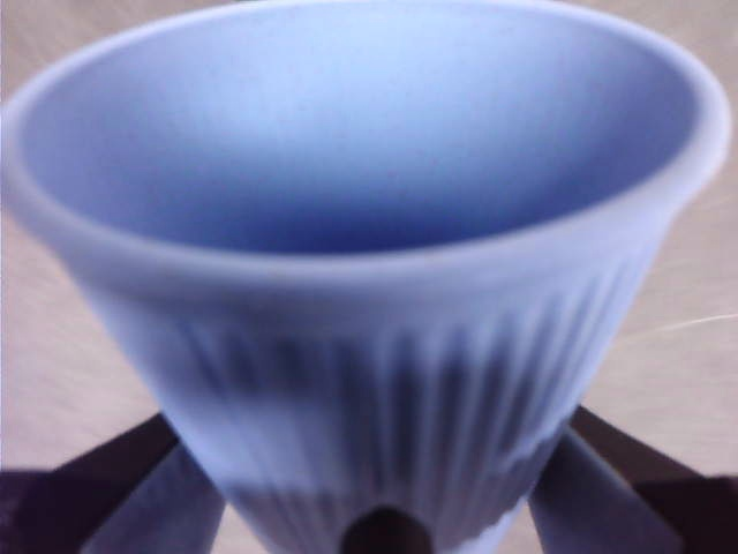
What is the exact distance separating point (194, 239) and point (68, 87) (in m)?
0.033

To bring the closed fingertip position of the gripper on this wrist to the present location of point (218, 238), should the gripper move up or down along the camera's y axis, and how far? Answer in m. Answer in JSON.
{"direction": "up", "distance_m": 0.033}

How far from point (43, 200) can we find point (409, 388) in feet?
0.169

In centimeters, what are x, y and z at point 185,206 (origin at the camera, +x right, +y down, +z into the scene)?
(-3.6, -1.3, 9.8)

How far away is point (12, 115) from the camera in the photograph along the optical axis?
72 mm

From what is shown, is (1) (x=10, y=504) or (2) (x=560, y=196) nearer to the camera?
(1) (x=10, y=504)

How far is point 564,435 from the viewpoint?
0.271ft

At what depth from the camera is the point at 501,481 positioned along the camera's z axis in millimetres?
58

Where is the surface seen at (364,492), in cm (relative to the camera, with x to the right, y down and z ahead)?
(-0.2, 2.9, 6.9)

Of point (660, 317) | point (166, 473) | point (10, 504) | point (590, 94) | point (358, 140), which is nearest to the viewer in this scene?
point (10, 504)

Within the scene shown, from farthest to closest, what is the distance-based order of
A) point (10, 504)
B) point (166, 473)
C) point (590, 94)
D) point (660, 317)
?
point (660, 317), point (590, 94), point (166, 473), point (10, 504)

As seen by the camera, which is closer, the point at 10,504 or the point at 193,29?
the point at 10,504

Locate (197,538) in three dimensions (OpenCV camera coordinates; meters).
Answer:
(-0.018, 0.027, 0.053)

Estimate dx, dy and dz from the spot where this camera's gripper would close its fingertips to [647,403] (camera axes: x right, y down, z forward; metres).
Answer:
(0.160, 0.050, 0.176)

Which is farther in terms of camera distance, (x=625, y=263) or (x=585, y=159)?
(x=585, y=159)

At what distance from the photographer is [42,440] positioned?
175 millimetres

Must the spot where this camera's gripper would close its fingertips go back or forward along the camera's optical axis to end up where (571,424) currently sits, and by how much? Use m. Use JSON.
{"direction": "back", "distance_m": 0.049}

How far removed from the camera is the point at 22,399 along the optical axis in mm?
172

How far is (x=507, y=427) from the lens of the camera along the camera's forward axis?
0.068 m

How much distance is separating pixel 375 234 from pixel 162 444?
6.8cm

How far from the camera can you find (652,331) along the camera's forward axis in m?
0.307

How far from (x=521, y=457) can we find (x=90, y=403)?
162 mm

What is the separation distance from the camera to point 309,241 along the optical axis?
12.2 centimetres

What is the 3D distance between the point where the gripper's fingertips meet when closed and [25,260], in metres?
0.125

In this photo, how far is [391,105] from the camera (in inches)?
4.40

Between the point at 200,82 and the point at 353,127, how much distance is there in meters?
0.032
